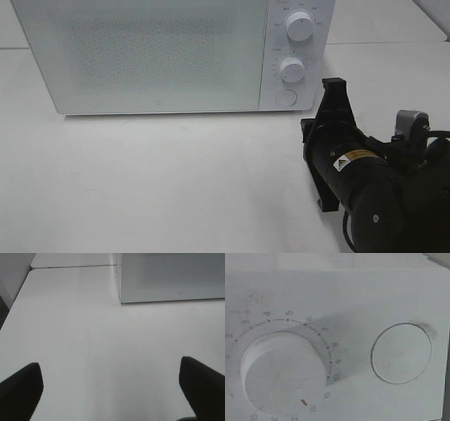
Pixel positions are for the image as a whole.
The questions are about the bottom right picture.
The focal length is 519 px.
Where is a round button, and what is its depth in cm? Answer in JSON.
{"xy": [401, 353], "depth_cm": 24.2}
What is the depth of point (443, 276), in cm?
23.9
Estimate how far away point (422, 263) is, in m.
0.246
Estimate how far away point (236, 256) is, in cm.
23.2
